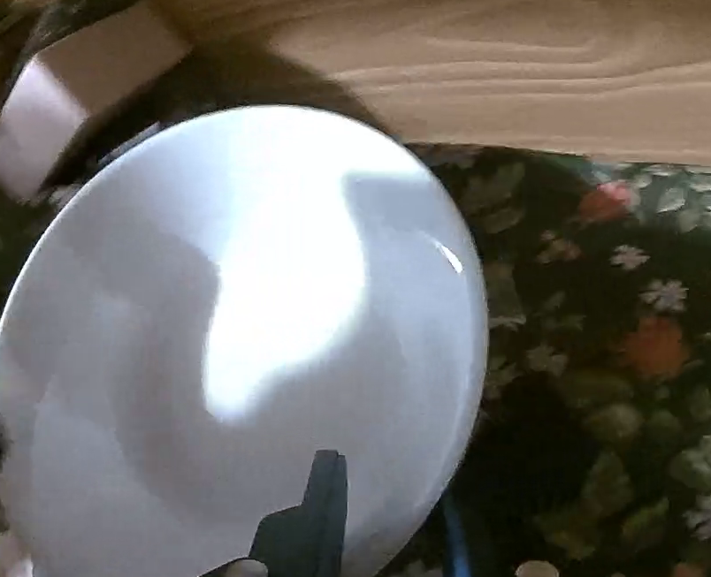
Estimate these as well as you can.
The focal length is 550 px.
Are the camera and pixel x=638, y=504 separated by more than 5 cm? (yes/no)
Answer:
Yes.
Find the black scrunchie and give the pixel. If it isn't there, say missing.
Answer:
missing
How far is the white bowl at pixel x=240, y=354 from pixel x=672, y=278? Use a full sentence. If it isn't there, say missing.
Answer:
The distance from the white bowl at pixel x=240, y=354 to pixel x=672, y=278 is 14.1 cm.
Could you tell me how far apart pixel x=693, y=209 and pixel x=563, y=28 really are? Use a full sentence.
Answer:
The Euclidean distance from pixel x=693, y=209 to pixel x=563, y=28 measures 7.9 cm.
